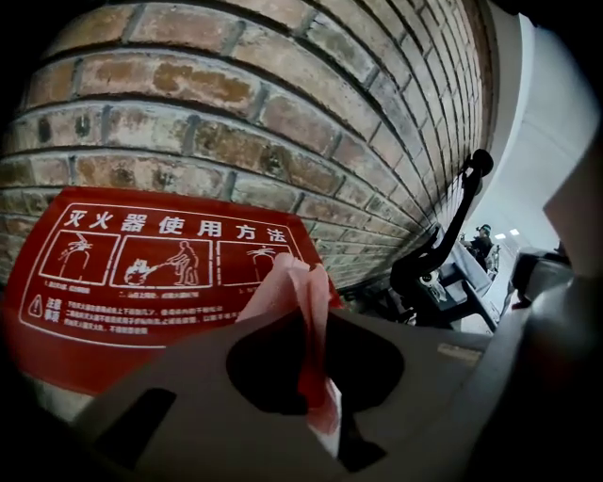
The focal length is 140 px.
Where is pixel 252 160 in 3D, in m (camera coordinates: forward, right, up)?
(0.168, -0.068, 0.104)

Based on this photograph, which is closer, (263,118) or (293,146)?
(263,118)

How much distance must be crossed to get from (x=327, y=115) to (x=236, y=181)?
0.155 metres

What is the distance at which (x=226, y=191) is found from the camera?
0.598 ft

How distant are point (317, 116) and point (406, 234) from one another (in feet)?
2.505

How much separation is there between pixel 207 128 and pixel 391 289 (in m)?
1.423

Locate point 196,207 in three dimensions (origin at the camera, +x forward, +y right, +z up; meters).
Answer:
(0.136, -0.121, 0.036)

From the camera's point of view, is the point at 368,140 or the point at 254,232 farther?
the point at 368,140

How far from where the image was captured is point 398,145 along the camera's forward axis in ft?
0.778

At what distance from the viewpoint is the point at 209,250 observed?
0.115m

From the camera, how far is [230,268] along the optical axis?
115mm

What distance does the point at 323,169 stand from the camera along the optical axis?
0.222 m

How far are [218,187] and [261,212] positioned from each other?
0.231ft

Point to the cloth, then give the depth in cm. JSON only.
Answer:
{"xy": [287, 288], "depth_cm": 9.0}

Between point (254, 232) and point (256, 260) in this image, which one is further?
point (254, 232)

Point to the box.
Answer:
(122, 282)

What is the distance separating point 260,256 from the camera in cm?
14.2

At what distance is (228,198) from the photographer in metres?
0.191

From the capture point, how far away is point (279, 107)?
0.133 m
